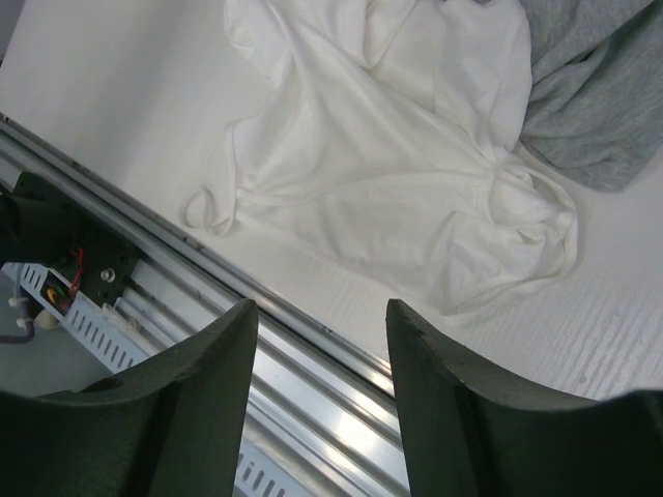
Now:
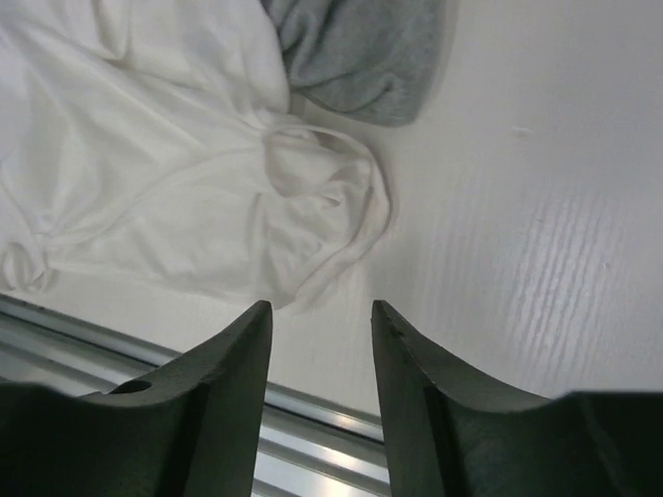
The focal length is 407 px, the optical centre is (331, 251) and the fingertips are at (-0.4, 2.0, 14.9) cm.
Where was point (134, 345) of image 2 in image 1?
[272, 302]
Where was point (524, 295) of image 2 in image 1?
out of view
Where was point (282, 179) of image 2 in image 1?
[494, 208]
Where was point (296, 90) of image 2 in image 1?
[521, 137]
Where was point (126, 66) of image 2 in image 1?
[372, 75]
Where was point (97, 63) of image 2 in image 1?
[353, 67]
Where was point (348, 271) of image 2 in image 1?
[516, 302]
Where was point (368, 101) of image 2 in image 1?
[584, 164]
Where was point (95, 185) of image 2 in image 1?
[311, 163]
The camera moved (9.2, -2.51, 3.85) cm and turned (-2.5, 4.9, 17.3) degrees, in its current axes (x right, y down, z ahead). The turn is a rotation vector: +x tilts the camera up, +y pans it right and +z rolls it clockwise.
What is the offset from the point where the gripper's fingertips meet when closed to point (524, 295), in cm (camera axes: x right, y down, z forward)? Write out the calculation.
Same point in image 1: out of view, so can't triangulate
Estimated depth ≈ 21.3 cm
Right of the camera = (x - centre x) · depth / focal length = (524 - 331) · 21.3 / 407 = 10.1 cm
Down from the camera = (y - centre y) · depth / focal length = (295 - 251) · 21.3 / 407 = 2.3 cm
From the fingertips = (right, down, depth) - fingertips = (10.1, 2.3, 21.3) - (-0.4, 2.0, 14.9) = (10.5, 0.3, 6.4) cm
Is that point where the fingertips would close? no
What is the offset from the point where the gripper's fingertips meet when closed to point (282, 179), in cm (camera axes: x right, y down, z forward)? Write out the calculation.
Same point in image 1: (494, 208)
Lens distortion: small
Corrected for the turn = (494, 208) rotated by (2.5, -4.9, -17.3) degrees = (434, 151)
Shift in x = 434 - 282 = 152 px
Pixels from centre = 434 - 331 = 103 px
Depth = (focal length · move right - pixels from centre · move ahead) / shift = (407 · 9.2 - 103 · 3.85) / 152 = (3744.4 - 396.55) / 152 = 3347.85 / 152 = 22.0 cm
Right of the camera = (x - centre x) · depth / focal length = (282 - 331) · 22.0 / 407 = -2.6 cm
Down from the camera = (y - centre y) · depth / focal length = (179 - 251) · 22.0 / 407 = -3.9 cm
From the fingertips = (right, down, depth) - fingertips = (-2.6, -3.9, 22.0) - (-0.4, 2.0, 14.9) = (-2.2, -5.9, 7.1) cm
Is that point where the fingertips would close? no
